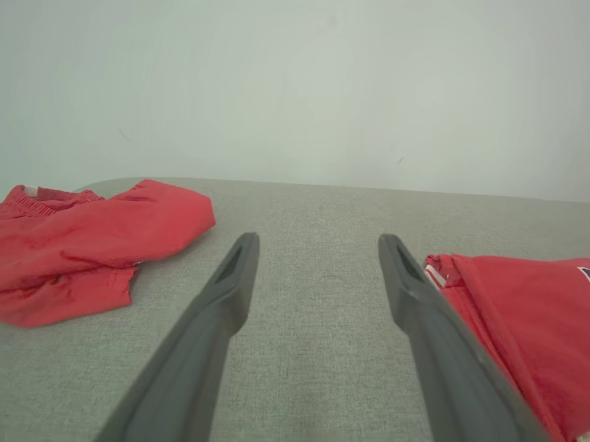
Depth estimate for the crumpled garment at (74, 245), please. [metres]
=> 0.251 metres
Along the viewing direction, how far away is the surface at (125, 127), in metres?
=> 0.594 metres
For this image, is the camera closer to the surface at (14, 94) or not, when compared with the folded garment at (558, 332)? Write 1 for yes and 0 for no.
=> 0
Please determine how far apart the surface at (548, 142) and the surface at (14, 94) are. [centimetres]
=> 111.9 centimetres
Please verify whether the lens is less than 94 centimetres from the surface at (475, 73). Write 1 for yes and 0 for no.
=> 1
